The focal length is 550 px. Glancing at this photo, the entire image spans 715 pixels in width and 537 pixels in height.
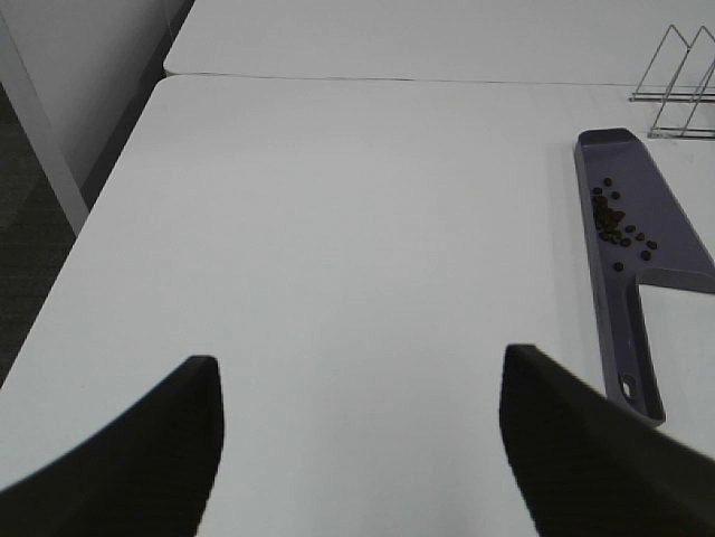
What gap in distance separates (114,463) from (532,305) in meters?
0.41

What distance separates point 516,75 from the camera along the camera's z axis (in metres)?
0.67

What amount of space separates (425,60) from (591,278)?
361 millimetres

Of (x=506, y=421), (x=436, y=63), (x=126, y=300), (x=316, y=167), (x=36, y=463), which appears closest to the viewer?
(x=506, y=421)

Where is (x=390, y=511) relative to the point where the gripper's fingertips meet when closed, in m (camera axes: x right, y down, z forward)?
(0.022, 0.133, 0.222)

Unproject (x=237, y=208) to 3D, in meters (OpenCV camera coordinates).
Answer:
(-0.111, -0.033, 0.518)

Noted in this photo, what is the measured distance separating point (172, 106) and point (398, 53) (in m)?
0.29

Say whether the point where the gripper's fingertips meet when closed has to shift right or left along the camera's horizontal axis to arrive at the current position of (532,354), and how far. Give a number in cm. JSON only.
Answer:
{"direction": "right", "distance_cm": 3.6}

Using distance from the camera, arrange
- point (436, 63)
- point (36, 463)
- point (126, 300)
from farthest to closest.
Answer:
point (436, 63) > point (126, 300) > point (36, 463)

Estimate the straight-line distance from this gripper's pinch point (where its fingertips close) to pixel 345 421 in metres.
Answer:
0.28

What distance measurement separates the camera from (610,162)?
56.1 centimetres

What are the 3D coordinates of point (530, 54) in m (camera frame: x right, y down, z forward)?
(0.221, -0.240, 0.704)

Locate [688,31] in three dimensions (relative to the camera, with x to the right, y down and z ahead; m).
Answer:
(0.444, -0.283, 0.742)

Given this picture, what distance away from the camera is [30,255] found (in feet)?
4.78

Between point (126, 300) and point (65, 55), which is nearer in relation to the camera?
point (126, 300)

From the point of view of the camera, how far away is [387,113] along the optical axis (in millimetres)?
619

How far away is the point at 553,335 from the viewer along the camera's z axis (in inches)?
16.87

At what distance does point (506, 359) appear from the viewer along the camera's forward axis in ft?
0.38

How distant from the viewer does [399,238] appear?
49.5 cm

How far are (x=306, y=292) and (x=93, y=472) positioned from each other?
38.0 cm

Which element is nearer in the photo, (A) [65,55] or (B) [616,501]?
(B) [616,501]

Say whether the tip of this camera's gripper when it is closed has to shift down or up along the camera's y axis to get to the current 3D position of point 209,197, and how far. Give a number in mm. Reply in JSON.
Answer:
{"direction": "up", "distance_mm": 76}

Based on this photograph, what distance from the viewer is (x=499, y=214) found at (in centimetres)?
51.6

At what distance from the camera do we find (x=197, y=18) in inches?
30.15

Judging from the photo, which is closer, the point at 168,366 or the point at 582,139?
the point at 168,366

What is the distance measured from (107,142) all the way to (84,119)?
54mm

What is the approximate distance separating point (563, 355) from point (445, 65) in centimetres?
41.0
